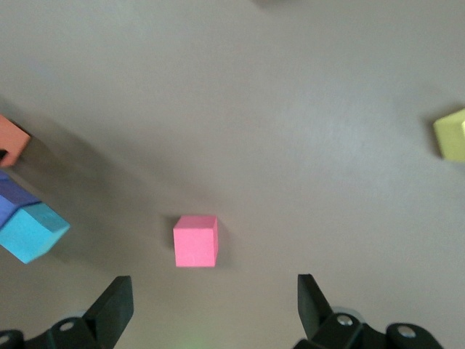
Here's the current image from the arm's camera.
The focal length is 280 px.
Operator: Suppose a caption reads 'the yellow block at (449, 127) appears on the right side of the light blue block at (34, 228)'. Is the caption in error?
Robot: no
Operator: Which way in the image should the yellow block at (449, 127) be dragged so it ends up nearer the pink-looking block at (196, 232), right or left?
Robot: left
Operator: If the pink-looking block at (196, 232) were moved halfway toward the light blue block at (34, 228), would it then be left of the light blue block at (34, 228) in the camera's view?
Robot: no
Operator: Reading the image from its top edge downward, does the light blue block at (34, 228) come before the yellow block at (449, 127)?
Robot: no
